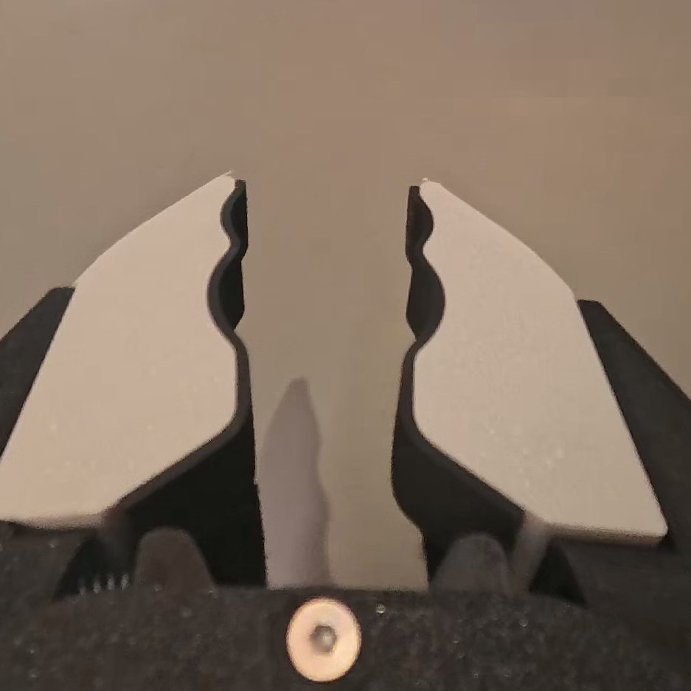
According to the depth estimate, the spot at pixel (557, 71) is 9.2 in from the camera.
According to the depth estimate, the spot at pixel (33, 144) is 10.6 in from the camera.
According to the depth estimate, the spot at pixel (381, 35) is 10.1 in from the camera.
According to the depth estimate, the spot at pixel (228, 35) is 10.7 in from the camera.
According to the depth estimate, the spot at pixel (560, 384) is 3.2 in from the camera.
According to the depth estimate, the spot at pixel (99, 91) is 10.8 in from the camera.
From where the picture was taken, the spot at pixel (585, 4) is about 9.6 in away.
